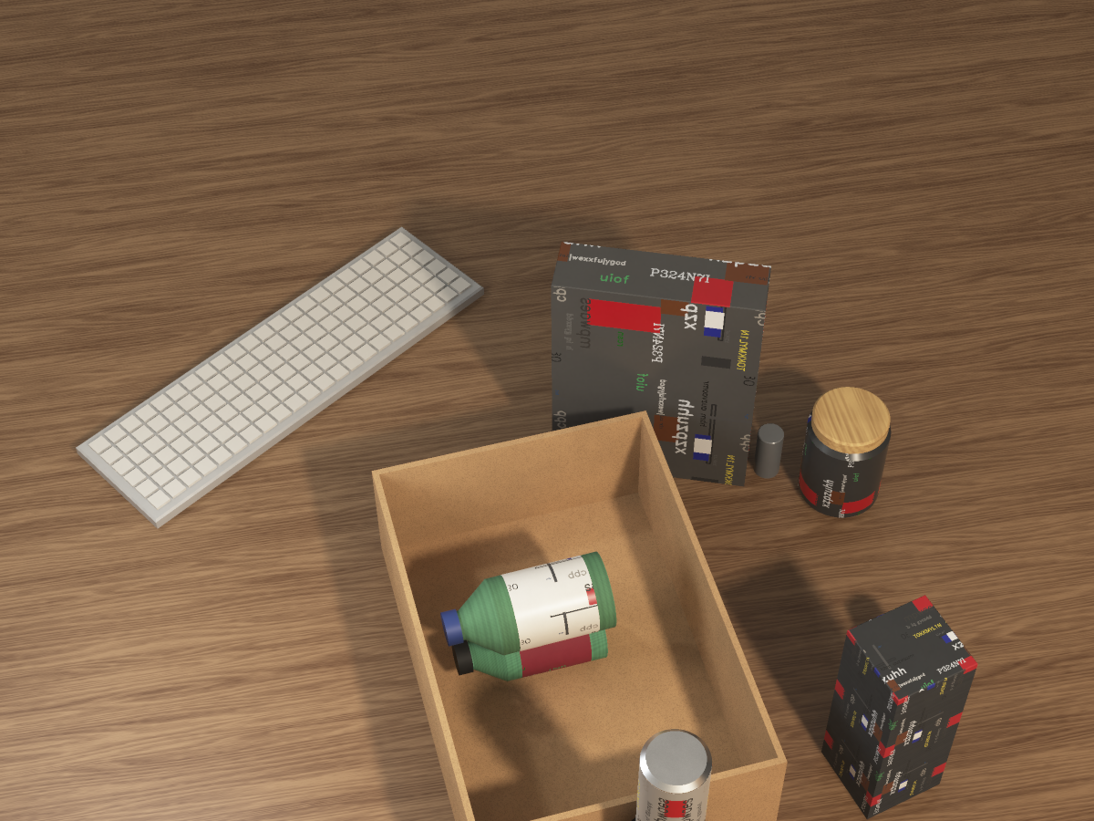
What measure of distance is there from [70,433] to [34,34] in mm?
640

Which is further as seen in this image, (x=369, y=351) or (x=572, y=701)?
(x=369, y=351)

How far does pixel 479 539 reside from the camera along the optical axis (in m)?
1.792

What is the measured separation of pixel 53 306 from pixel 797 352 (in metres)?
0.787

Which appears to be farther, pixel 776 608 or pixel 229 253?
pixel 229 253

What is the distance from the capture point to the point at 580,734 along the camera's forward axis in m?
1.656

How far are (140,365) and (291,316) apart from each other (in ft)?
0.533

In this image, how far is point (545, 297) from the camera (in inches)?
78.56

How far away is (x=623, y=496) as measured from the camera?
5.981ft

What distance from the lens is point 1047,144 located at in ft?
7.027

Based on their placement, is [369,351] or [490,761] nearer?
[490,761]

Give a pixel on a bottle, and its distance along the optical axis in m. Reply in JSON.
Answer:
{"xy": [535, 607], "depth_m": 1.596}

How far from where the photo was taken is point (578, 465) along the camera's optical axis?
5.795 feet

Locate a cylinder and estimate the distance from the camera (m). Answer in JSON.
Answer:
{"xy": [768, 451], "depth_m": 1.805}

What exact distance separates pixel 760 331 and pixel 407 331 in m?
0.441

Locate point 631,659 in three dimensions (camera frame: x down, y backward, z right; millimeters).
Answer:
(226, -1706, 77)

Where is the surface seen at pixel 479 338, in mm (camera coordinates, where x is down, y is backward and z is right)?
(-75, -1959, -71)

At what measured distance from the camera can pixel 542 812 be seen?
5.277 ft

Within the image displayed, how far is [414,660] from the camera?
1679 mm
